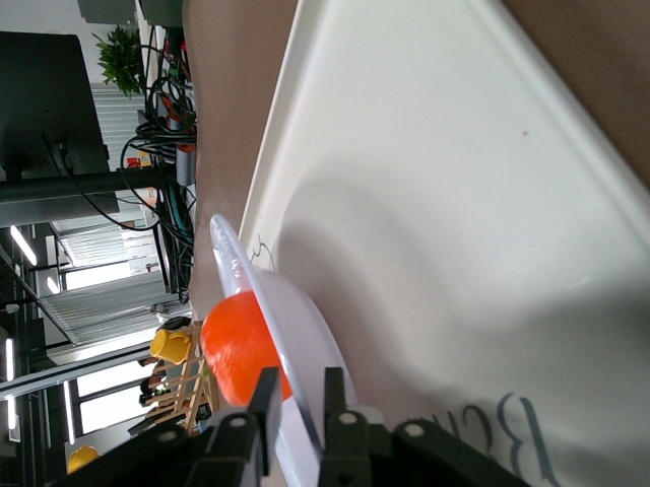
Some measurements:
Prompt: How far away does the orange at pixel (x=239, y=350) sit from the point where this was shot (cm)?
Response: About 21.0 cm.

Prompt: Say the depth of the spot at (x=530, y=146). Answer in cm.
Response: About 10.0 cm.

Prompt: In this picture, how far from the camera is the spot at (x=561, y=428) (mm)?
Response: About 109 mm.

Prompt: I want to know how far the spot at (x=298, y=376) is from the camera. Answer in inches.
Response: About 6.0 in.

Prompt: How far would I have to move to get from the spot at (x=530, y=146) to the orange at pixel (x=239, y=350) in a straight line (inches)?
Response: About 6.7 in.

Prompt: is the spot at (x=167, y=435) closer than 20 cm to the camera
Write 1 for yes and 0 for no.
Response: 1

